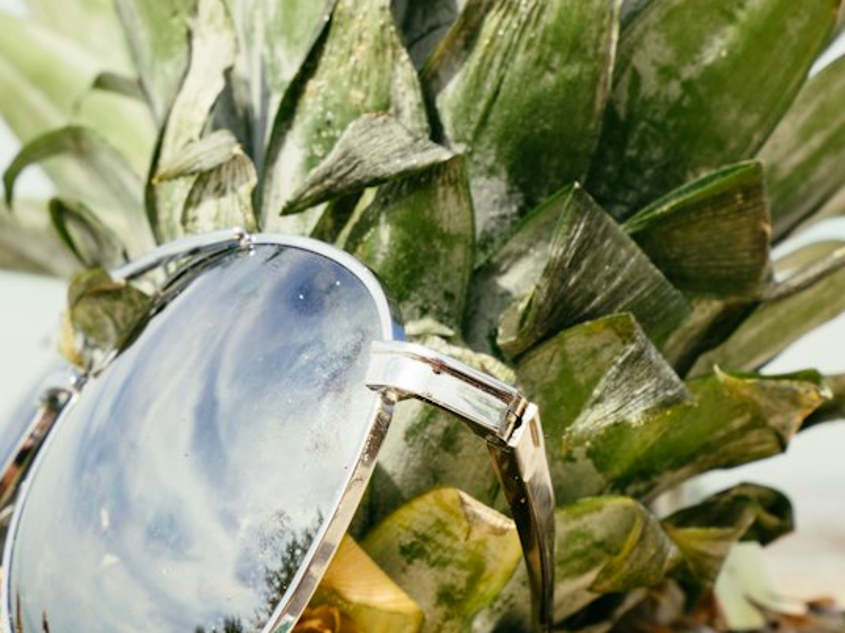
Q1. How much distance lies between the sunglasses temple arm located at (501, 440) and the green spiky leaf located at (534, 35), point to point?
A: 2.6 inches
B: 1.7 inches
A1. A

Q2. Work out how far the silver metal frame located at (387, 391) is from the aviator sunglasses located at (209, 478).
A2. 1.1 inches.

Q3. What's the sunglasses temple arm located at (501, 440)'s width?
A3. 0.3 inches.

